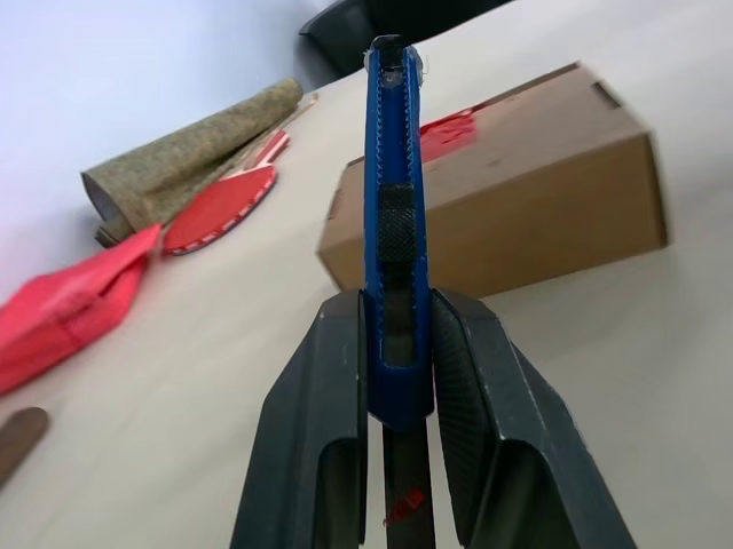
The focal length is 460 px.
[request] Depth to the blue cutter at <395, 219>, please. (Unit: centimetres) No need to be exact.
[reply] 10 centimetres
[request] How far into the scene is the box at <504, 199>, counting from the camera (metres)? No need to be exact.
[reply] 0.19 metres
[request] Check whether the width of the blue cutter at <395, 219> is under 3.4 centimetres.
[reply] Yes
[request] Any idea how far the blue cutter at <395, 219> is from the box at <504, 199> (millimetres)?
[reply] 106 millimetres
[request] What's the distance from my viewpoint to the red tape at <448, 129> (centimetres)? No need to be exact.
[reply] 26 centimetres
